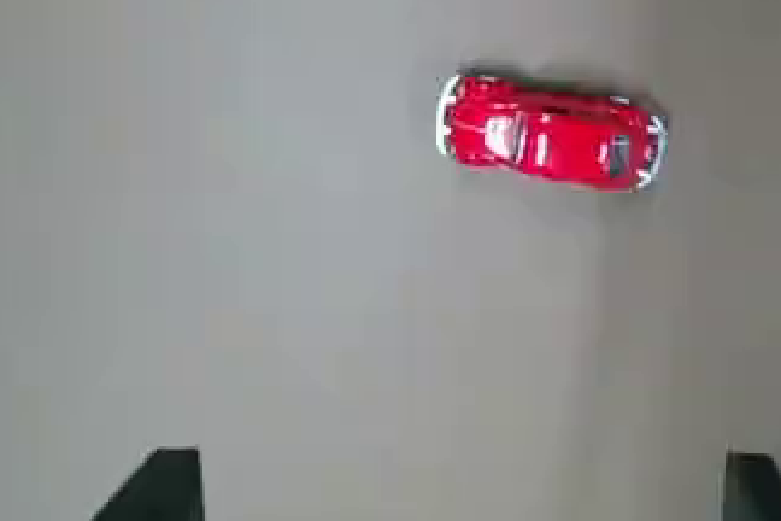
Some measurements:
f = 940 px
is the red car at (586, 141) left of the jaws no
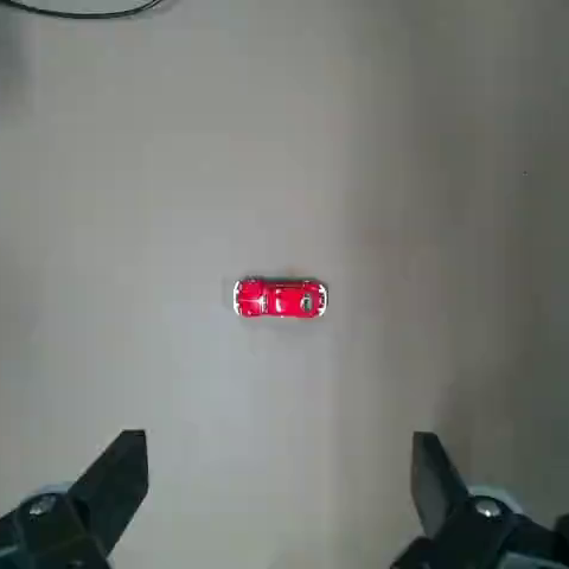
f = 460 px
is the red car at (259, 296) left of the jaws yes
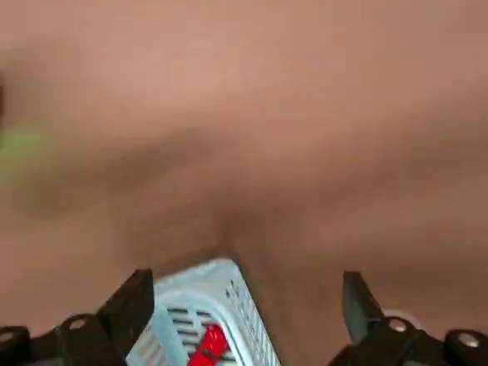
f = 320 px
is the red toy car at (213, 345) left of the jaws yes
